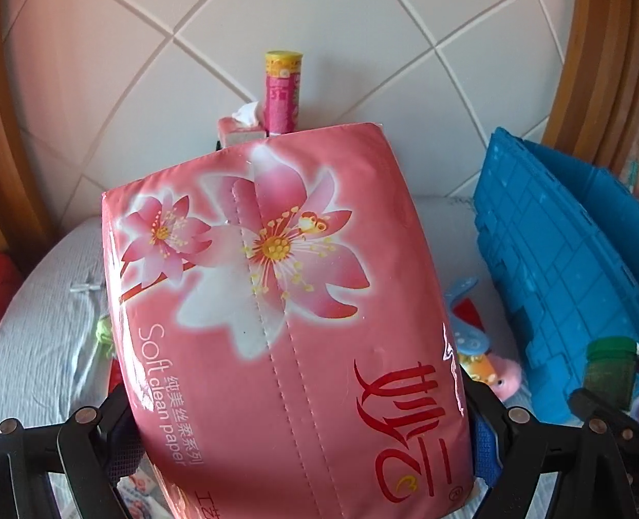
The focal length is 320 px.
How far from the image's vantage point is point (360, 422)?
7.1 centimetres

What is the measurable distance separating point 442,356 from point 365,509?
47 mm

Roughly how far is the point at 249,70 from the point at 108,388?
677mm

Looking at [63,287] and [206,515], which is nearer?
[206,515]

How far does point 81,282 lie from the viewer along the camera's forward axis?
0.552 metres

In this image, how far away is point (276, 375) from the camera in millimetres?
72

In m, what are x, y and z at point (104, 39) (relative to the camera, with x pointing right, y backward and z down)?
(-0.463, -0.441, -0.485)

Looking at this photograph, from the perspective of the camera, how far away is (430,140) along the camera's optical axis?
0.791m

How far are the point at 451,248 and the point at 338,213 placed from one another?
2.417 feet

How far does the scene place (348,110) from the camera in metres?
0.700

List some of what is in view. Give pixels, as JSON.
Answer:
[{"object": "jar", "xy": [611, 373]}]

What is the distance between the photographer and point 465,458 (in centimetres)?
7.1

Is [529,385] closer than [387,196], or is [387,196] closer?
[387,196]

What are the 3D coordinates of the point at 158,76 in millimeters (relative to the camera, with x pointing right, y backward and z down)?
(-350, -547, -407)

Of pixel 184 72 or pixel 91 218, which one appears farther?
pixel 91 218

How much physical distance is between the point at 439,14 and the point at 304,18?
0.330m

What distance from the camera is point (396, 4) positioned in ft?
1.722

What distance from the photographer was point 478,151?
839mm
